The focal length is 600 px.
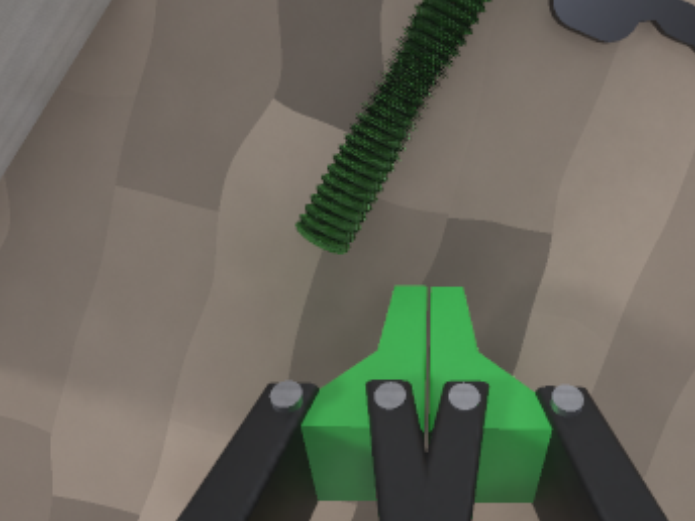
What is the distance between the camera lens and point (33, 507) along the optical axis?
15.5 cm

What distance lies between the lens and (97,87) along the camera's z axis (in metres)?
0.126

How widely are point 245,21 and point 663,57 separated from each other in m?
0.084

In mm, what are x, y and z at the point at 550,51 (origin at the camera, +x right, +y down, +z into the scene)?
(41, -42, 115)

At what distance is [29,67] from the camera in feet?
0.371

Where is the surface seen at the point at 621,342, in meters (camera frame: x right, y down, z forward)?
(0.063, 0.019, 0.131)

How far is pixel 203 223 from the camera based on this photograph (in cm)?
13.2

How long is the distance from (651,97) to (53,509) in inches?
6.44

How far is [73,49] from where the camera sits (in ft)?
0.399

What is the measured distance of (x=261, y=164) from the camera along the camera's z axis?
0.418ft

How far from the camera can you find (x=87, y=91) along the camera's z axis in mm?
127

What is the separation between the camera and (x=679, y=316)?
12.8 centimetres
